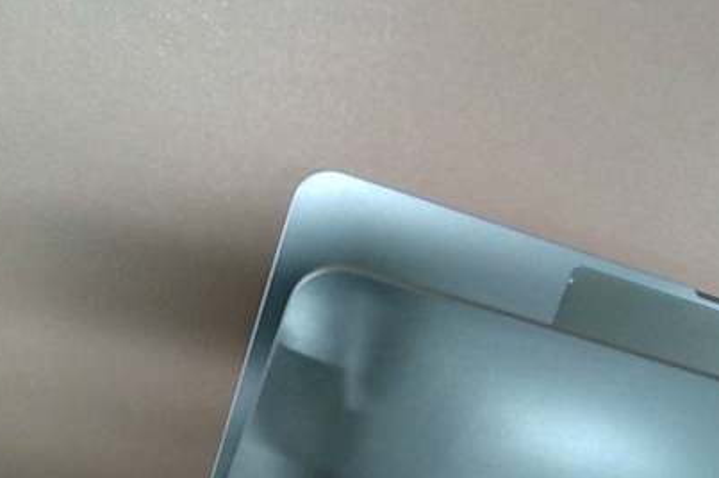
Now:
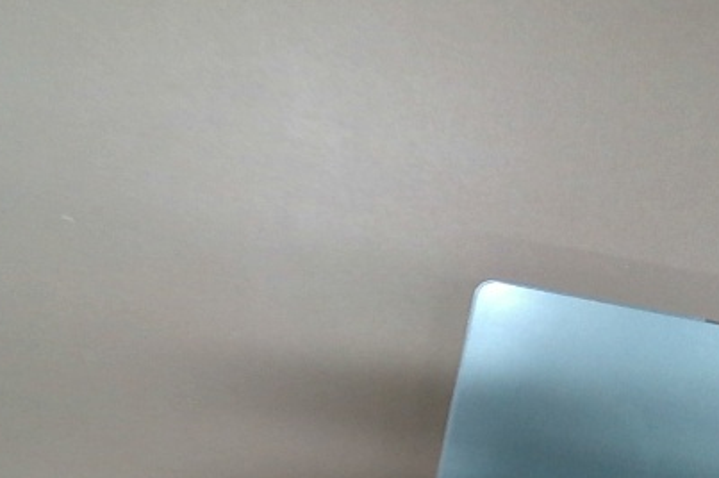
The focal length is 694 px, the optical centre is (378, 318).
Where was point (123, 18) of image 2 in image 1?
out of view
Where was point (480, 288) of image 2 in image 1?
[309, 180]
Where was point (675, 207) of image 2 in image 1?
[674, 81]
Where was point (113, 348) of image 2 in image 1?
out of view
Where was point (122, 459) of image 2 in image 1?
out of view
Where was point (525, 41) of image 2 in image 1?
out of view
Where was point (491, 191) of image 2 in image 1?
out of view
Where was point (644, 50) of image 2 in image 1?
out of view
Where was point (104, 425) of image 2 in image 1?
out of view
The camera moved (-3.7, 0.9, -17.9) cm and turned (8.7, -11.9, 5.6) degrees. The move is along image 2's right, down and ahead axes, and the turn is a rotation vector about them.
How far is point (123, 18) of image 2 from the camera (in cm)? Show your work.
Match in image 1: out of view, so can't triangulate
Depth ≈ 36.5 cm
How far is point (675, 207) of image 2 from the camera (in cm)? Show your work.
Match in image 1: (674, 81)
Lens distortion: small
Without the rotation = (674, 81) rotated by (-8.7, 11.9, -5.6) degrees = (822, 137)
Shift in x = 822 - 675 = 147 px
Pixels from centre = 822 - 378 = 444 px
Depth = (focal length * move right - pixels from centre * move ahead) / shift = (694 * (-3.7) - 444 * (-17.9)) / 147 = (-2567.8 - (-7947.6)) / 147 = 5379.8 / 147 = 36.6 cm
